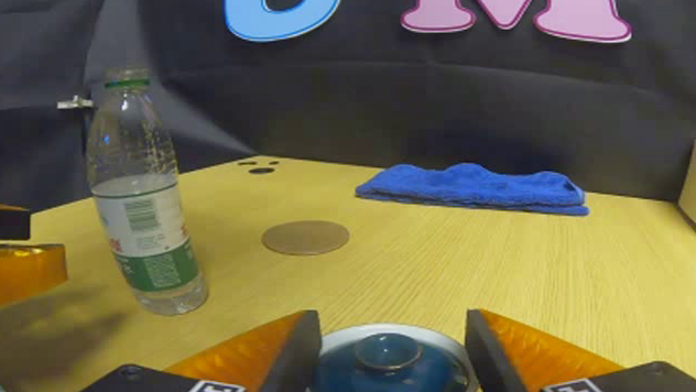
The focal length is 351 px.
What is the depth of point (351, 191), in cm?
58.4
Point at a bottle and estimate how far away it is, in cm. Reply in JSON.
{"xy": [142, 209], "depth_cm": 20.2}
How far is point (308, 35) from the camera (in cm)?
62.4
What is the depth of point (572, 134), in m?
0.543
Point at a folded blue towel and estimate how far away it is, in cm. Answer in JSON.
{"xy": [474, 188], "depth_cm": 54.9}
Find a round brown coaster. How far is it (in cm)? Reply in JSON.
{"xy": [305, 236], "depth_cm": 41.2}
